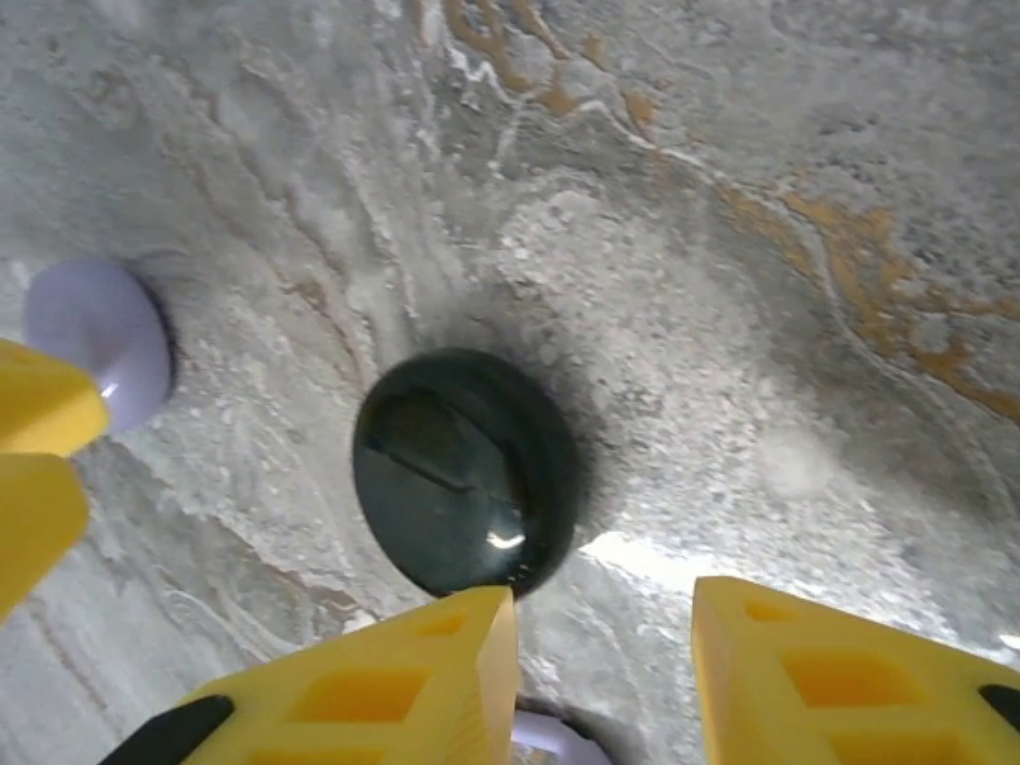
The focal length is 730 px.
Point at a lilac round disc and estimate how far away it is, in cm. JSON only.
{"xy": [93, 315], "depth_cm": 18.8}
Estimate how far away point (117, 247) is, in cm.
20.6
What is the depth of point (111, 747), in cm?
29.2
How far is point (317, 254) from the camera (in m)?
0.162
